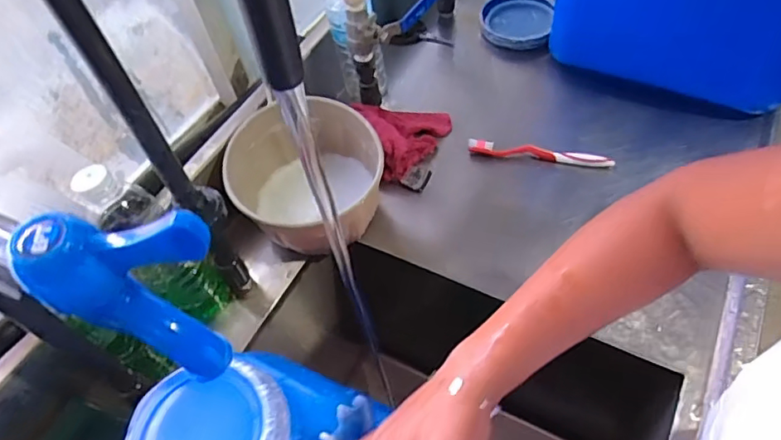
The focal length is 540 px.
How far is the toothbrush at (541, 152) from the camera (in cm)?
70.7
